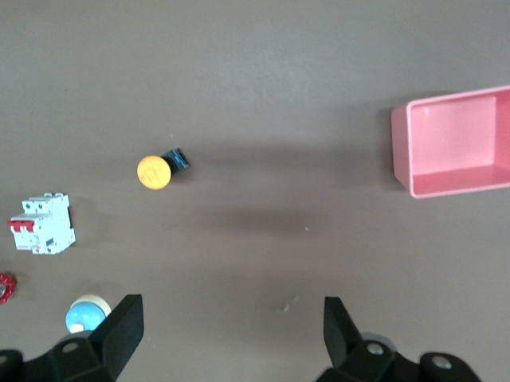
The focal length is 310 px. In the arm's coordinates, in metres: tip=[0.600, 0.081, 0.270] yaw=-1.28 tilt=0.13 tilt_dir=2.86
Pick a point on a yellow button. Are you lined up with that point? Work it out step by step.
Yellow button: pixel (154, 172)
Spot straight below the gripper: (260, 191)
Error right in the picture ≈ -0.117 m
Error up in the picture ≈ 0.041 m
Picture right, in the arm's axes = (cos(yaw), sin(yaw)) = (cos(-1.28), sin(-1.28)) = (0.287, -0.958)
Picture up, in the arm's axes = (-sin(yaw), cos(yaw)) = (0.958, 0.287)
Move = error right × picture right + error up × picture up = -0.117 × (0.287, -0.958) + 0.041 × (0.958, 0.287) = (0.006, 0.124) m
Goal = tip + move = (0.600, 0.081) + (0.006, 0.124) = (0.606, 0.205) m
Distance to move = √(0.006² + 0.124²) = 0.124 m
Lined up (within 0.02 m)? 0.124 ≥ 0.02, so no
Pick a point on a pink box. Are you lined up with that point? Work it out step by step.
Pink box: pixel (454, 143)
Spot straight below the gripper: (260, 191)
Error right in the picture ≈ 0.254 m
Error up in the picture ≈ 0.065 m
Picture right, in the arm's axes = (cos(yaw), sin(yaw)) = (cos(-1.28), sin(-1.28)) = (0.287, -0.958)
Picture up, in the arm's axes = (-sin(yaw), cos(yaw)) = (0.958, 0.287)
Move = error right × picture right + error up × picture up = 0.254 × (0.287, -0.958) + 0.065 × (0.958, 0.287) = (0.135, -0.225) m
Goal = tip + move = (0.600, 0.081) + (0.135, -0.225) = (0.735, -0.144) m
Distance to move = √(0.135² + (-0.225)²) = 0.262 m
Lined up (within 0.02 m)? 0.262 ≥ 0.02, so no
